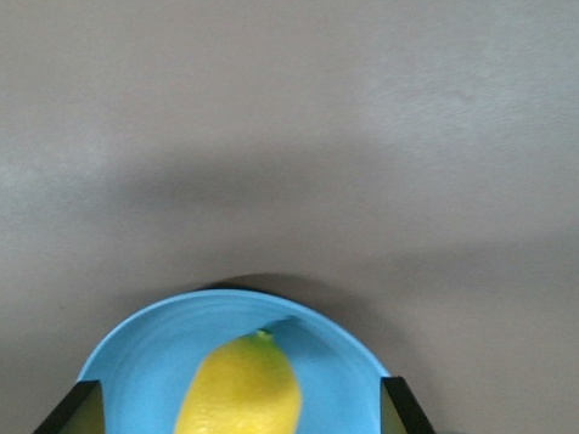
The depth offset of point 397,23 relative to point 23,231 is -1.7in.
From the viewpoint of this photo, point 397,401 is 5.3in away.
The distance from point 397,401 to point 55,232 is 9.0in.
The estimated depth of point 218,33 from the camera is 9.8in.
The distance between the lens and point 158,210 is 10.6in.
